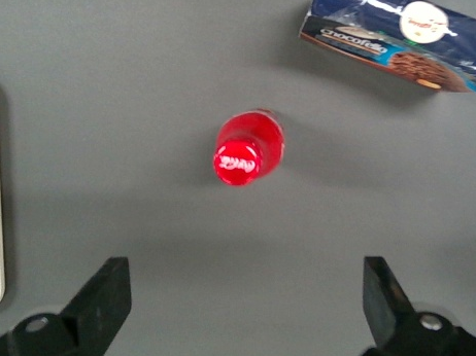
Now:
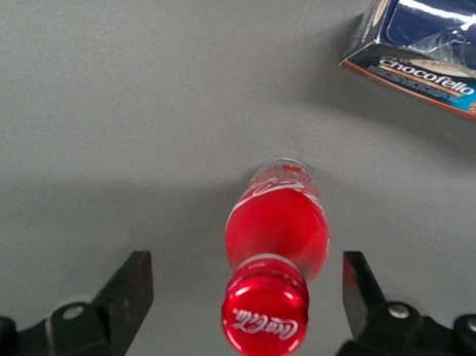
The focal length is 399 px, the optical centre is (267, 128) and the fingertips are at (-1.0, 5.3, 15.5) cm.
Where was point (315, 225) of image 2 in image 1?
[277, 140]
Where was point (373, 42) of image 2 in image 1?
[307, 15]
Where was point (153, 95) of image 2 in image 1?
[161, 62]
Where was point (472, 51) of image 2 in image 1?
[369, 19]
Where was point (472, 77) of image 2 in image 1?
[377, 38]
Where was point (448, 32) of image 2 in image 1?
[352, 7]
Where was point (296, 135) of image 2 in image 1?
[269, 90]
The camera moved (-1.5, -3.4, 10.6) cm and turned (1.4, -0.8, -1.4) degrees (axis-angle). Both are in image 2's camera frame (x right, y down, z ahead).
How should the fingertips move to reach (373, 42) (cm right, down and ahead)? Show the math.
Match in image 1: (307, 15)
Lens distortion: small
Without the rotation = (307, 15) rotated by (-1.4, 0.8, 1.4) degrees = (315, 26)
Shift in x = 315 - 373 = -58 px
Pixels from centre = 315 - 267 = 48 px
Depth = (focal length * move right - pixels from centre * move ahead) / shift = (399 * (-1.5) - 48 * 10.6) / (-58) = (-598.5 - 508.8) / (-58) = -1107.3 / (-58) = 19.1 cm
Right of the camera = (x - centre x) * depth / focal length = (373 - 267) * 19.1 / 399 = 5.1 cm
Down from the camera = (y - centre y) * depth / focal length = (42 - 128) * 19.1 / 399 = -4.1 cm
Offset = (right, down, depth) - fingertips = (5.1, -4.1, 19.1) - (-1.0, 5.3, 15.5) = (6.1, -9.4, 3.6) cm
Between the fingers? no
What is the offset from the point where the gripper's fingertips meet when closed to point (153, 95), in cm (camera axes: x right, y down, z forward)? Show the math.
Match in image 1: (161, 62)
Lens distortion: small
Without the rotation = (161, 62) rotated by (-1.4, 0.8, 1.4) degrees = (169, 70)
Shift in y = 70 - 95 = -25 px
Pixels from centre = 70 - 128 = -58 px
Depth = (focal length * move down - pixels from centre * move ahead) / shift = (399 * (-3.4) - (-58) * 10.6) / (-25) = (-1356.6 - (-614.8)) / (-25) = -741.8 / (-25) = 29.7 cm
Right of the camera = (x - centre x) * depth / focal length = (153 - 267) * 29.7 / 399 = -8.5 cm
Down from the camera = (y - centre y) * depth / focal length = (95 - 128) * 29.7 / 399 = -2.5 cm
Offset = (right, down, depth) - fingertips = (-8.5, -2.5, 29.7) - (-1.0, 5.3, 15.5) = (-7.5, -7.8, 14.2) cm
Between the fingers? no
